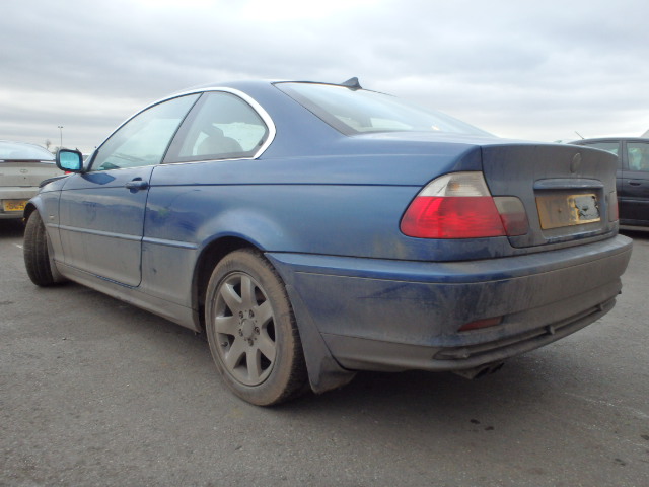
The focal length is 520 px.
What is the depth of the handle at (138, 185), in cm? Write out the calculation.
Opposite edges: (125, 187), (148, 181)
Actual size ≈ 11.3 cm
Apparent size = √((148 - 125)² + (187 - 181)²) = 24 px
Distance = focal length · actual size / apparent size = 520 · 11.3 / 24 = 244.8 cm
